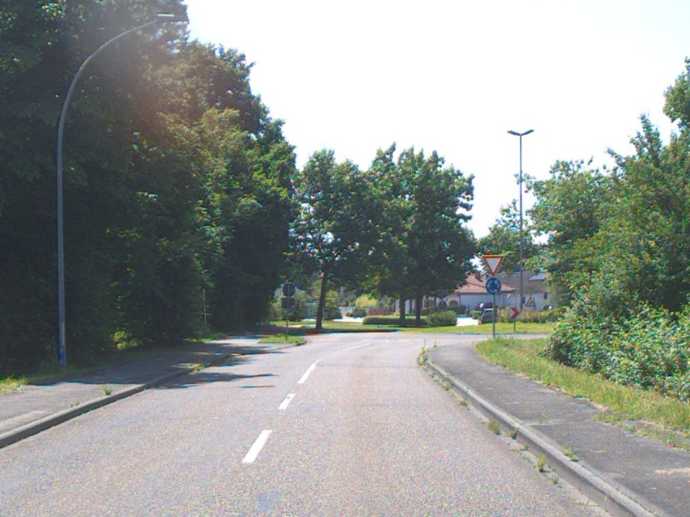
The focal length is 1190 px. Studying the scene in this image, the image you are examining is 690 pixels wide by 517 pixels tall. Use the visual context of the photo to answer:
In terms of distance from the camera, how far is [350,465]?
37.2ft

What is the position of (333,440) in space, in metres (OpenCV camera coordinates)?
(-0.13, 1.98, 13.50)

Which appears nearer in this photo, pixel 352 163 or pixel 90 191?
pixel 90 191

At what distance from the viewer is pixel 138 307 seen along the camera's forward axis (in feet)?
157

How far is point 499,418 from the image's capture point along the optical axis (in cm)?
1522

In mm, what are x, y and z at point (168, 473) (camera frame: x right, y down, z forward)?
(-1619, 1886, 10878)

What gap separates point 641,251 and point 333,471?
22817 millimetres

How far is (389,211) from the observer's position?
7444 cm

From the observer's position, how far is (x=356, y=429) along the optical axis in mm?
14822

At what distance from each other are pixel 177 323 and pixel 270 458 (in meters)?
36.5

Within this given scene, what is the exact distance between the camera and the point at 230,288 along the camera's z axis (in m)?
63.4

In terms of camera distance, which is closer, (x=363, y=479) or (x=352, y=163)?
(x=363, y=479)

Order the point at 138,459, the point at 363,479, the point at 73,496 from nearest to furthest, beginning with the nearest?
the point at 73,496, the point at 363,479, the point at 138,459

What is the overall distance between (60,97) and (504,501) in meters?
22.5

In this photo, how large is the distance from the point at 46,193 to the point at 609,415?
62.0ft

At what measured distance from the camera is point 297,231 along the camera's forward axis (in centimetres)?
7094

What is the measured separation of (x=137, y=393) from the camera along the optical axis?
865 inches

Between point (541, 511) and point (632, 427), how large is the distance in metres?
5.02

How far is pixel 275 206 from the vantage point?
66888mm

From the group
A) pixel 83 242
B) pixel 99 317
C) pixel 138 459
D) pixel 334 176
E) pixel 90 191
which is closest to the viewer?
pixel 138 459

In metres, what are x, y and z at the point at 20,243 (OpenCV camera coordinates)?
(-8.29, -0.36, 30.76)

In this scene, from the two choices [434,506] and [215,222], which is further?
[215,222]

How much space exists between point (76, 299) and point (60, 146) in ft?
20.4
